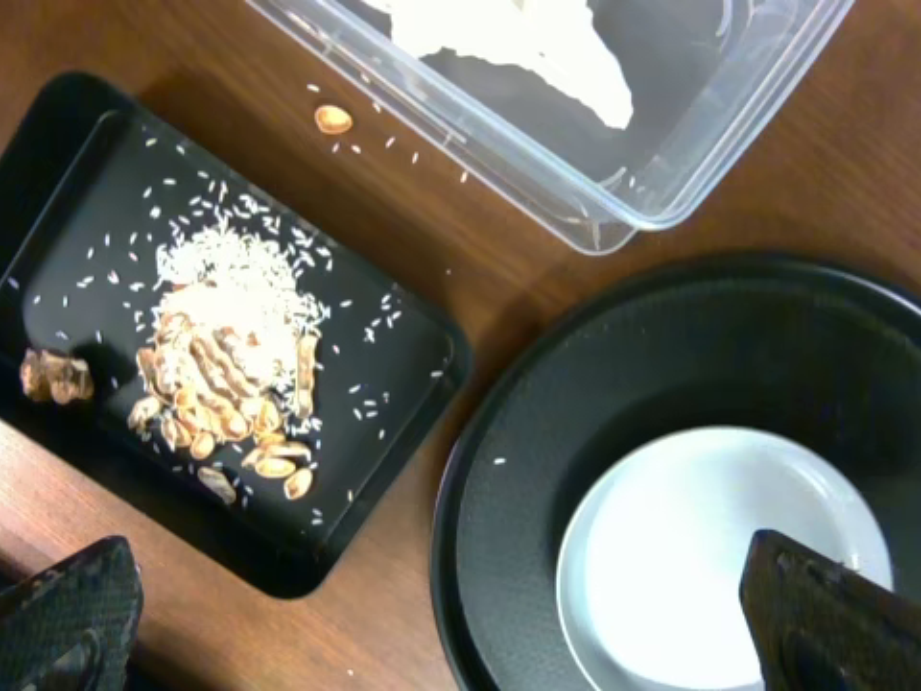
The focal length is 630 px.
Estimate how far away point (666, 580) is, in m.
0.387
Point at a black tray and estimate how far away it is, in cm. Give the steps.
Pixel: (81, 166)
Edge pixels: (92, 476), (275, 202)
Size in pixels = sqrt((275 - 92)^2 + (476 - 202)^2) = 329 px
Real size ≈ 19.0 cm
Depth = focal length * real size / size in pixels = 630 * 19.0 / 329 = 36.4 cm
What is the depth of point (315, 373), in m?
0.376
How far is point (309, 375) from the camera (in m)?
0.375
